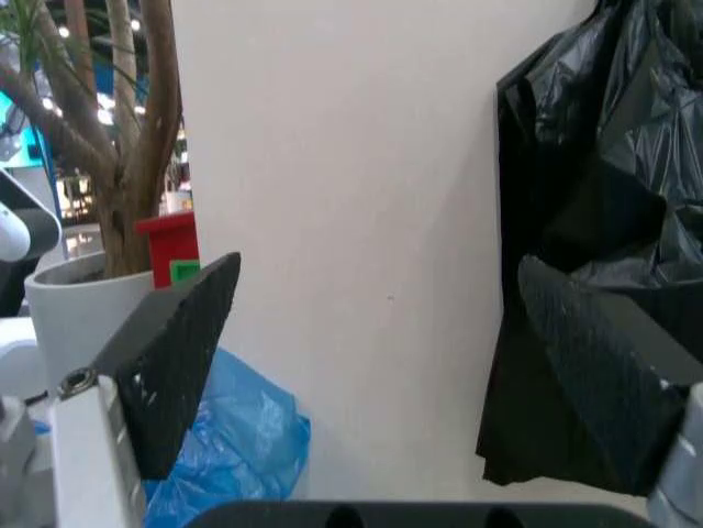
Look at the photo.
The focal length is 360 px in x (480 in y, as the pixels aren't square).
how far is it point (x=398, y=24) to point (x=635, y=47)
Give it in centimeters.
Approx. 26.1 centimeters
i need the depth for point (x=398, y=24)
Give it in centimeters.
Approx. 44.5 centimeters
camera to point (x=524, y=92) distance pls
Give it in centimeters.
Approx. 39.0 centimeters
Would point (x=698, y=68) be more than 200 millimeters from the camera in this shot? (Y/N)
Y
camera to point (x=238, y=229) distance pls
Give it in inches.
Approx. 19.8 inches
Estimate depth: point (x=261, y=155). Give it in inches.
Approx. 19.0 inches
